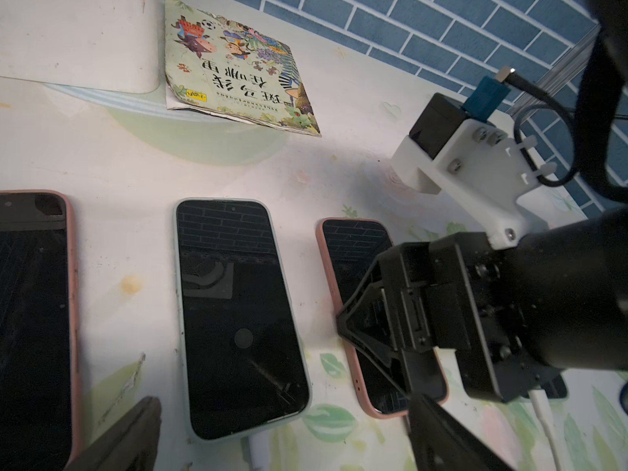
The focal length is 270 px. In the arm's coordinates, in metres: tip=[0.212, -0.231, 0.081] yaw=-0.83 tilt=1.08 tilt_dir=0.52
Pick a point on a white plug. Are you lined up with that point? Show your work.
White plug: at (258, 446)
Going straight down, the gripper lands at: (239, 411)
Gap right in the image ≈ 0.013 m
Gap up in the image ≈ -0.015 m
Image right, in the arm's axes = (cos(yaw), sin(yaw)) = (cos(-0.83), sin(-0.83)) = (0.675, -0.738)
Image up, in the arm's axes = (-sin(yaw), cos(yaw)) = (0.738, 0.675)
Move = gap right × image right + gap up × image up = 0.013 × (0.675, -0.738) + (-0.015) × (0.738, 0.675) = (-0.002, -0.020) m
New position = tip + move = (0.212, -0.231) + (-0.002, -0.020) = (0.210, -0.251) m
Length of the move = √((-0.002)² + (-0.020)²) = 0.02010 m
Lined up (within 0.02 m)? 0.02010 ≥ 0.02, so no
